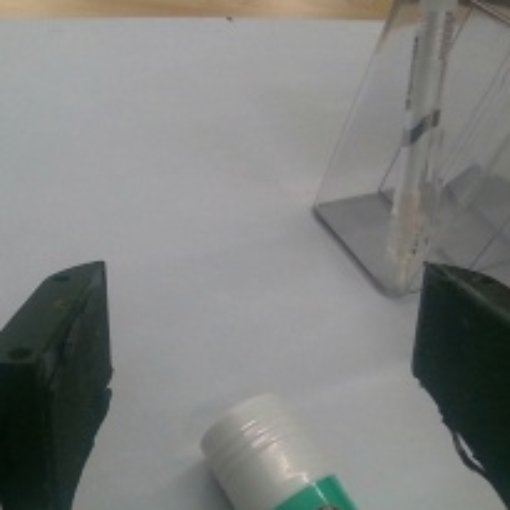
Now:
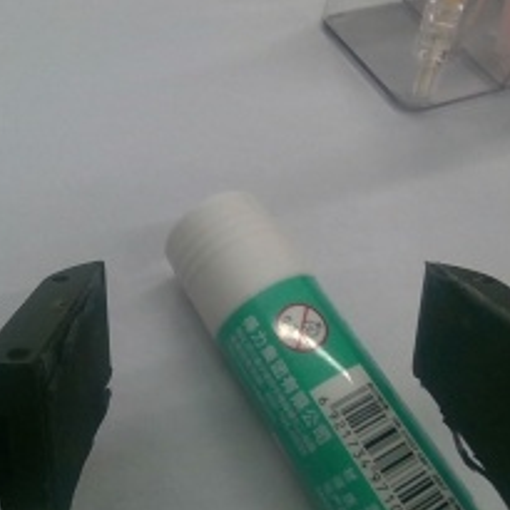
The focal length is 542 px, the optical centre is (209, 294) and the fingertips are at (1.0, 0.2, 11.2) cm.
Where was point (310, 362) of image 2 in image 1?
out of view
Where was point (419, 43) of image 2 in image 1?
[391, 233]
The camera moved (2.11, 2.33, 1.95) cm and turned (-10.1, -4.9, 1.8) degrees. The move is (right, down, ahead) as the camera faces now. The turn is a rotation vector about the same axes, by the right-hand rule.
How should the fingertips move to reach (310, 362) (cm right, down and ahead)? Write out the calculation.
Same point in image 1: out of view, so can't triangulate
Estimated depth ~ 10.1 cm
Right of the camera = (x - centre x) * depth / focal length = (310 - 209) * 10.1 / 542 = 1.9 cm
Down from the camera = (y - centre y) * depth / focal length = (362 - 294) * 10.1 / 542 = 1.3 cm
From the fingertips = (right, down, depth) - fingertips = (1.9, 1.3, 10.1) - (1.0, 0.2, 11.2) = (0.9, 1.1, -1.1) cm
Would the fingertips close on that exact spot? yes
